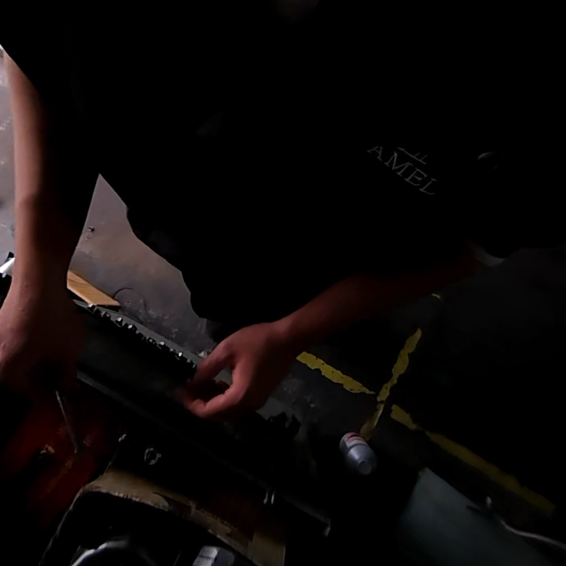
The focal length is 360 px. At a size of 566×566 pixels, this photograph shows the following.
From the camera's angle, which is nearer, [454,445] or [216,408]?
[216,408]

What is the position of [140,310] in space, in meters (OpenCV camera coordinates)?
(-0.562, 0.110, 1.425)

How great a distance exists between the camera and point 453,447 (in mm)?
1372

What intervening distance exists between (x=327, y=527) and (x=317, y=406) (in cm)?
98.2

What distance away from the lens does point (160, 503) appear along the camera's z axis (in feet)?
1.08

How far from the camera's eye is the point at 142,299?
4.763 feet

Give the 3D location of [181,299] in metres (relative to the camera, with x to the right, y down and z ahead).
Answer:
(-0.403, 0.066, 1.434)

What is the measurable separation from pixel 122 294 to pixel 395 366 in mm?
1105

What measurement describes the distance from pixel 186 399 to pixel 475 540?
722mm

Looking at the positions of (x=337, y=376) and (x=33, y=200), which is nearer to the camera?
(x=33, y=200)

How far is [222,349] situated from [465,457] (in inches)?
52.56

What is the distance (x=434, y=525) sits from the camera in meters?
0.84

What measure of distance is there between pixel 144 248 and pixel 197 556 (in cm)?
128.9

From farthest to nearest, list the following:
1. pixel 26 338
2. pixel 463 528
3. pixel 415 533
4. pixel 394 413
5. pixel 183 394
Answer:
1. pixel 394 413
2. pixel 415 533
3. pixel 463 528
4. pixel 183 394
5. pixel 26 338

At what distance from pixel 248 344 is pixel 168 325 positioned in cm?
111.8

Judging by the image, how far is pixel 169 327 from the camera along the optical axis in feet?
4.61

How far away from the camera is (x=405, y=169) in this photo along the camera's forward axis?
0.681 feet

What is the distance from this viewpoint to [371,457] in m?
1.08

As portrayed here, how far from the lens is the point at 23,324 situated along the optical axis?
322 mm

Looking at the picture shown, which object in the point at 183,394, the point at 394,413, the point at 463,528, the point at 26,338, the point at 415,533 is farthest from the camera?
the point at 394,413

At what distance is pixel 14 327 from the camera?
1.056 ft

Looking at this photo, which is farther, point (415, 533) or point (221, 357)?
point (415, 533)

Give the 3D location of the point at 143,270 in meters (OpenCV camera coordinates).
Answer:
(-0.547, -0.050, 1.413)
